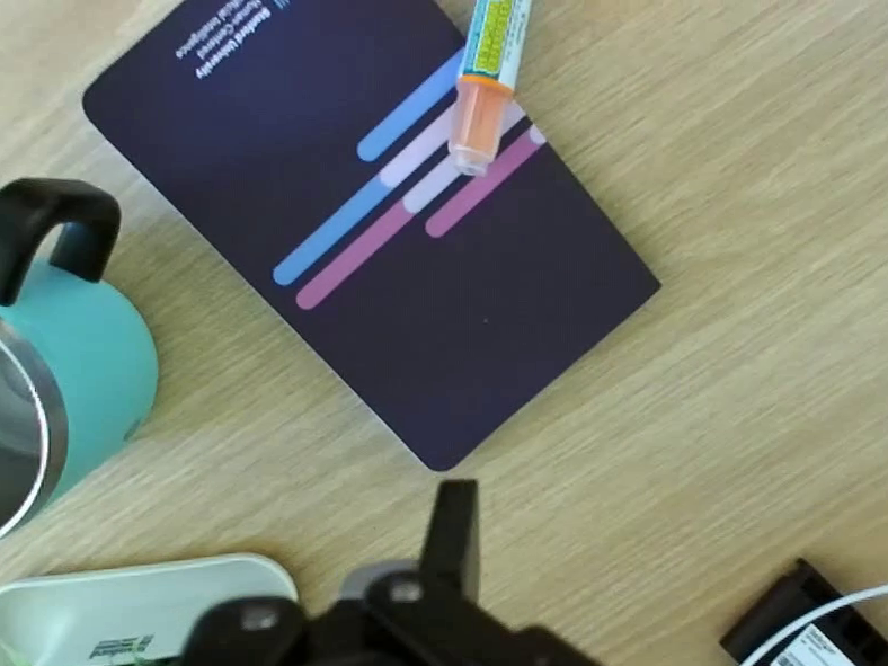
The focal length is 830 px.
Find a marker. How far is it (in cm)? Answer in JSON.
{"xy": [481, 120], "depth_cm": 32.7}
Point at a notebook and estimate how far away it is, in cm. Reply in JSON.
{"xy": [451, 280], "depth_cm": 35.0}
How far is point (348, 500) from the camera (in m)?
0.382
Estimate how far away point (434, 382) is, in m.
0.361
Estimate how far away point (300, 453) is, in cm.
37.3
